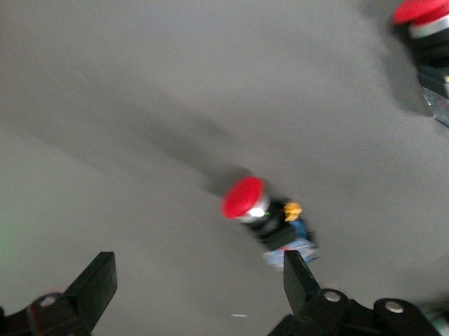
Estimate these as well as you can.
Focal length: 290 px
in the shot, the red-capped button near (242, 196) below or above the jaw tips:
above
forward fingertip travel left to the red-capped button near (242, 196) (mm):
51
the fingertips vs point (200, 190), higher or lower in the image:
lower
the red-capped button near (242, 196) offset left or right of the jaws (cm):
right: 3
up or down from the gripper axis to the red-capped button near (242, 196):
up
